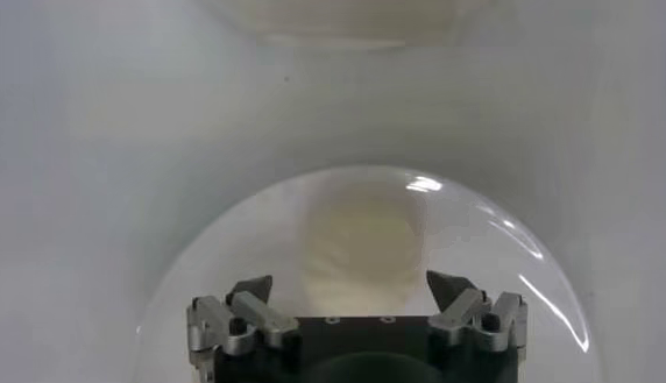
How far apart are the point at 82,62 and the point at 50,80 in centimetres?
2.5

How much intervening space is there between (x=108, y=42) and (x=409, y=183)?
229 millimetres

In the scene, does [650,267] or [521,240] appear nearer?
[521,240]

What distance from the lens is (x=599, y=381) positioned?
0.264 m

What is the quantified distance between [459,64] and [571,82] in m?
0.083

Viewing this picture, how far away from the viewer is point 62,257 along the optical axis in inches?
10.43

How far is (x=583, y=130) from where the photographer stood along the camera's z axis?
0.276 metres

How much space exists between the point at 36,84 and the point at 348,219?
236mm

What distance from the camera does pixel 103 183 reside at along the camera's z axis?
26.6 centimetres

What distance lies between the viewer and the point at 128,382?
26.6cm

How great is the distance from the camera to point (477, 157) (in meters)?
0.275

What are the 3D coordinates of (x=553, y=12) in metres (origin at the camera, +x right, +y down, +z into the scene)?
(0.160, -0.130, 0.275)

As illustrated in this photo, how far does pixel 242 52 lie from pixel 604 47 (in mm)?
261

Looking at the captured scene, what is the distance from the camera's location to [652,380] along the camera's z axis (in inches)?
11.02

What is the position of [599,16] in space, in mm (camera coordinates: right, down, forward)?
(193, -127, 276)

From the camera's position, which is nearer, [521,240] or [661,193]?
[521,240]

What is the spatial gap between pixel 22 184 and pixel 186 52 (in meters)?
0.146

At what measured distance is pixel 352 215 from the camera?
0.255m

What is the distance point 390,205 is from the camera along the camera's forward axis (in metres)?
0.255

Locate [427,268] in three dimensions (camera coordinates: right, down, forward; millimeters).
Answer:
(65, 53, 264)
